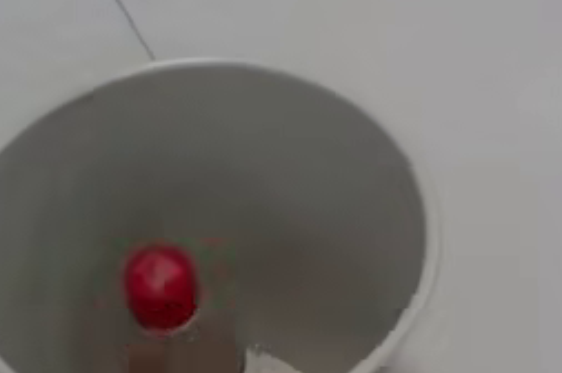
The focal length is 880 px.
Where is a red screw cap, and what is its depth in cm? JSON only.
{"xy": [156, 287], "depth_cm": 35.2}
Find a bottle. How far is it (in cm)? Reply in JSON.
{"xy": [176, 356], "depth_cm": 37.3}
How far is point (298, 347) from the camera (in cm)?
55.2
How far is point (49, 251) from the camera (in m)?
0.445
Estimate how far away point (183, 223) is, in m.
0.485
